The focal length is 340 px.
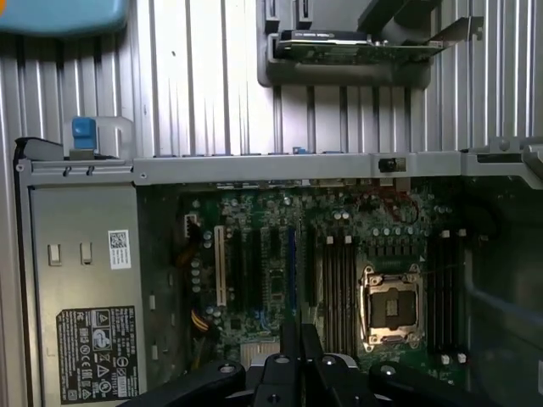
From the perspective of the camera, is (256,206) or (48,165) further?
(256,206)

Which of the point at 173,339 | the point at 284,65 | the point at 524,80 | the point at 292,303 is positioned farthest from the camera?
the point at 524,80

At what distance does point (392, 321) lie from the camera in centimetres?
39.0

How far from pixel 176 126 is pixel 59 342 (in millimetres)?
244

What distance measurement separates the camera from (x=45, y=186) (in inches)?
8.34

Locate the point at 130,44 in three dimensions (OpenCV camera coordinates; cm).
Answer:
(-15.7, -18.2, 36.8)

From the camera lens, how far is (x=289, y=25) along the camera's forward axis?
1.241ft

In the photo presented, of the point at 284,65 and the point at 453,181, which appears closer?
the point at 284,65

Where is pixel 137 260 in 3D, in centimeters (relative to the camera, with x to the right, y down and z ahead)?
(-8.9, 3.5, 22.0)

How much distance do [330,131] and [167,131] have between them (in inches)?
7.42

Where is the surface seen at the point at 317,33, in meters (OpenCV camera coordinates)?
(0.044, -0.163, 0.310)

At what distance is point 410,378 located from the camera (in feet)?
0.310

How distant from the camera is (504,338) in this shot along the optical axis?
34.1 cm

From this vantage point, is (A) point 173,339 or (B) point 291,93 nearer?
(A) point 173,339

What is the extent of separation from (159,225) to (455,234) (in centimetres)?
32.7

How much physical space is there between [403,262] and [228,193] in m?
0.218

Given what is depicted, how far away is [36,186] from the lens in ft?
0.694

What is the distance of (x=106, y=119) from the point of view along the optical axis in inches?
9.55

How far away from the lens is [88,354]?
8.60 inches

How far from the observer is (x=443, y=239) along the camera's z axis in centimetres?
39.0

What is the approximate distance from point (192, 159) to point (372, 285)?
269mm

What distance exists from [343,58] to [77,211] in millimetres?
285

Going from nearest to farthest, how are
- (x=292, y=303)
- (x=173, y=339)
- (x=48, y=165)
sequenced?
(x=48, y=165) < (x=173, y=339) < (x=292, y=303)
